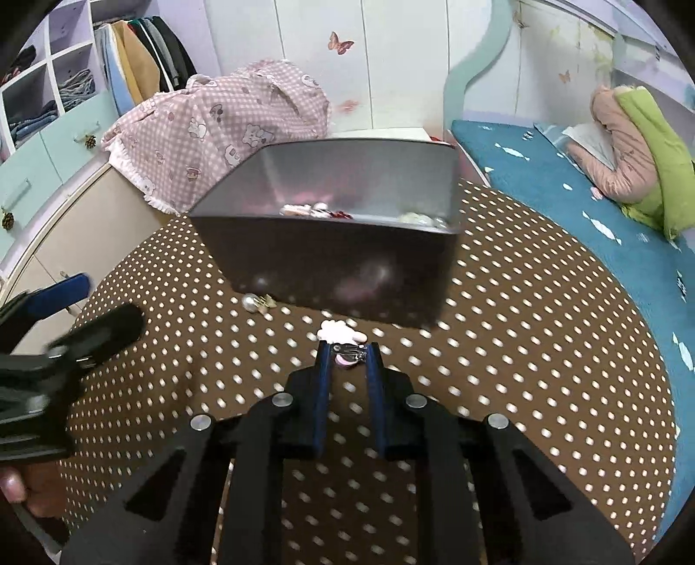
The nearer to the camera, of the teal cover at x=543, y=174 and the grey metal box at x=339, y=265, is the grey metal box.
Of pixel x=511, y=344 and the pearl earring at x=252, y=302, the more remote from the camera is the pearl earring at x=252, y=302.
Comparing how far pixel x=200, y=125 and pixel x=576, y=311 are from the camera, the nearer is pixel x=576, y=311.
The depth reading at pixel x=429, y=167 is 0.16 m.
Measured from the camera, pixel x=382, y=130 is 1.21 m away.
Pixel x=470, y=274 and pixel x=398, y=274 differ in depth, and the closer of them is pixel x=398, y=274.
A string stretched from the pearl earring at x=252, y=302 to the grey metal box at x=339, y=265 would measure 0.07 m.
